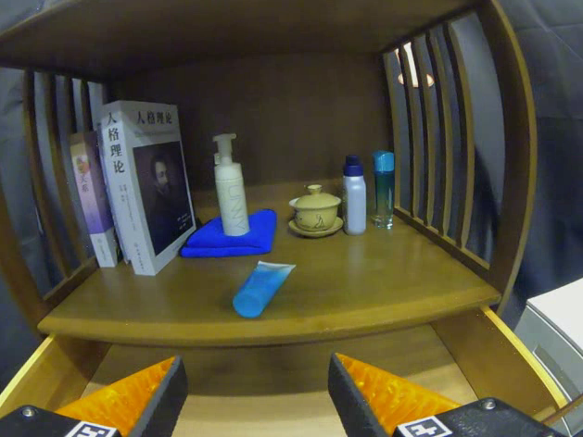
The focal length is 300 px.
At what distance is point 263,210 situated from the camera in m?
0.574

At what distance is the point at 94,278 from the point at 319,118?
0.495m

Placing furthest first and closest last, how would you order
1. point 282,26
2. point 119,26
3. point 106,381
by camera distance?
1. point 282,26
2. point 106,381
3. point 119,26

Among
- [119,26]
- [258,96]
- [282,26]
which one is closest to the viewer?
[119,26]

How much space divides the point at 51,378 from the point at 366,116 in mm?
679

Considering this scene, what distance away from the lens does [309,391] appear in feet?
0.970

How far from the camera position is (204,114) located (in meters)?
0.526

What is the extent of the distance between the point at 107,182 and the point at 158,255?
14.3cm

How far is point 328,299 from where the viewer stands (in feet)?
0.997

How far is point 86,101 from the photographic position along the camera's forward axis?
1.295 ft

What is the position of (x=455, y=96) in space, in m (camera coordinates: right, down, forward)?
(0.223, -0.186, 0.330)

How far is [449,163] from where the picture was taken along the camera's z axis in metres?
0.360

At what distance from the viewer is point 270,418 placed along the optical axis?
0.256 metres

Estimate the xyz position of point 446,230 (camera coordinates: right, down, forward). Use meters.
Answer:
(0.224, 0.017, 0.397)

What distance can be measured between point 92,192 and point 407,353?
0.507 meters

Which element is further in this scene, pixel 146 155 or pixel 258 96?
pixel 258 96

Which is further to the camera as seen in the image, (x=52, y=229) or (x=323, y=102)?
(x=323, y=102)

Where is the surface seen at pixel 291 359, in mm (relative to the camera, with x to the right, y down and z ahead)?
(5, 207, 351)

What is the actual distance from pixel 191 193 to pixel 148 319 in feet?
1.116

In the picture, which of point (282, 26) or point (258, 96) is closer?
point (282, 26)

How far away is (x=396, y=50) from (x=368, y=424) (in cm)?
57.8

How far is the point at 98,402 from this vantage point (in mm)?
77

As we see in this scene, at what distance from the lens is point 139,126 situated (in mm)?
355
